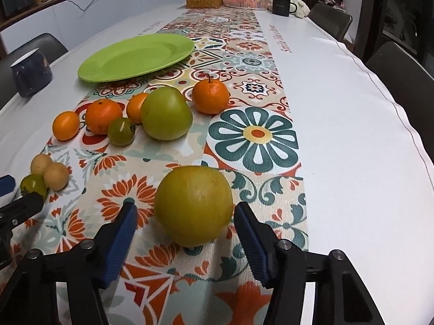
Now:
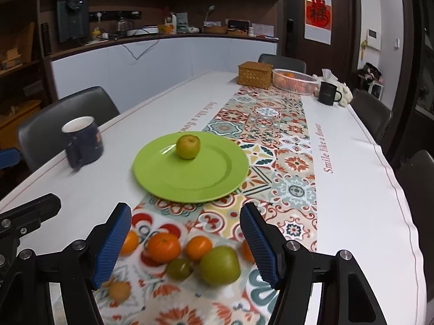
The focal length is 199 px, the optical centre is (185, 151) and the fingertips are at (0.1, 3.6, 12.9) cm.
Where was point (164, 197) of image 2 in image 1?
[106, 80]
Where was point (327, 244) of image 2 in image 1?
[300, 105]
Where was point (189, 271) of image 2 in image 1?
[131, 129]
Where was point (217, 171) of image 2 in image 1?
[162, 55]
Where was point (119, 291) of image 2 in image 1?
[55, 173]
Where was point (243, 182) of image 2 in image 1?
[190, 59]
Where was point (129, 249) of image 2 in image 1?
[70, 133]
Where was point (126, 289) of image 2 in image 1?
[65, 173]
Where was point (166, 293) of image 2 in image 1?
[109, 165]
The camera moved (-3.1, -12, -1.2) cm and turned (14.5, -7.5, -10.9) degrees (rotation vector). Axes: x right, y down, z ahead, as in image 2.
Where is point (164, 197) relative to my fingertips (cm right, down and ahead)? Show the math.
Match in image 1: (106, 80)
Lens distortion: too large to triangulate
Depth by eye ≈ 29.8 cm
Right of the camera = (x - centre x) · depth / focal length = (164 - 185) · 29.8 / 199 = -3.1 cm
Down from the camera = (y - centre y) · depth / focal length = (197 - 151) · 29.8 / 199 = 6.9 cm
Offset = (right, down, depth) - fingertips = (-3.1, 6.9, 29.8) - (0.1, 3.6, 12.9) = (-3.2, 3.3, 16.9) cm
Would closing now pinch that exact spot? no
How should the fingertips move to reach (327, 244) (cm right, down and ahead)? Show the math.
Match in image 1: (300, 105)
Lens distortion: too large to triangulate
Depth by eye ≈ 21.9 cm
Right of the camera ≈ 21.3 cm
Down from the camera ≈ 14.0 cm
Offset = (right, down, depth) - fingertips = (21.3, 14.0, 21.9) - (0.1, 3.6, 12.9) = (21.2, 10.4, 9.0) cm
Would closing now pinch that exact spot? no
